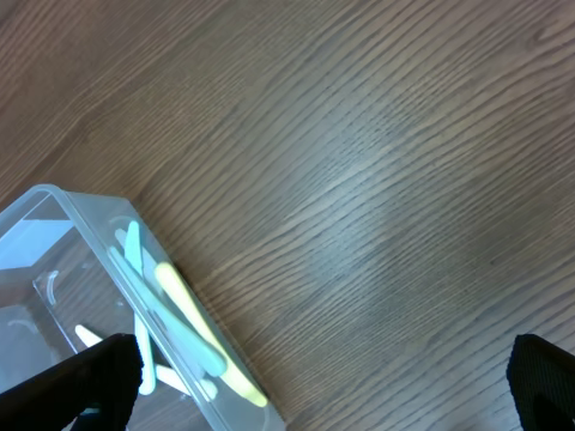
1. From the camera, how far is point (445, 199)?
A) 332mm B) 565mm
A
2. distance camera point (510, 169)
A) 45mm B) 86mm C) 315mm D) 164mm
C
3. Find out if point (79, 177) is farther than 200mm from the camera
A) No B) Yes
B
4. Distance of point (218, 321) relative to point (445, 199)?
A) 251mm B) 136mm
A
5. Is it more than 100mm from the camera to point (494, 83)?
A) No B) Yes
B
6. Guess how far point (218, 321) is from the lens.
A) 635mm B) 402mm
B
